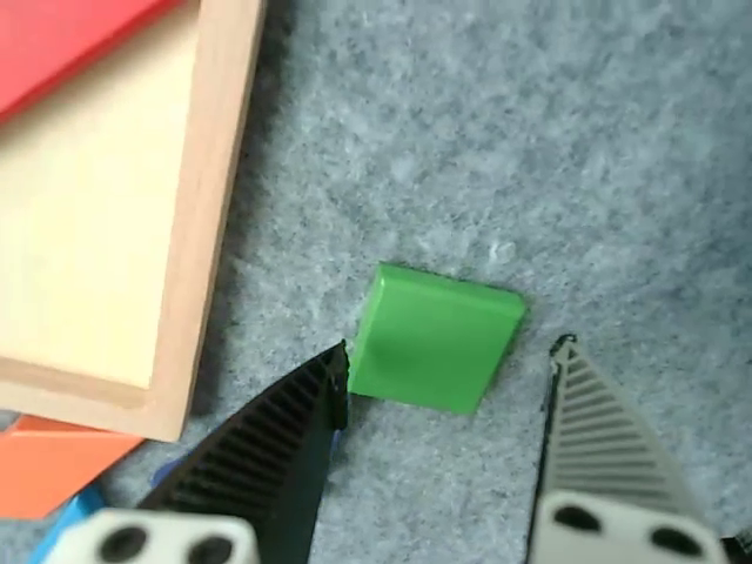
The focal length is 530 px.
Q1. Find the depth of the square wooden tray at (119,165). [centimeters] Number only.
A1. 11.2

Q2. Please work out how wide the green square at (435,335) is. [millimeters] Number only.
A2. 35

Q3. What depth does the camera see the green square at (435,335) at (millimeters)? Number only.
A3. 125

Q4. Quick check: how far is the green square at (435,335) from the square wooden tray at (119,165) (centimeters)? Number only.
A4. 7.8

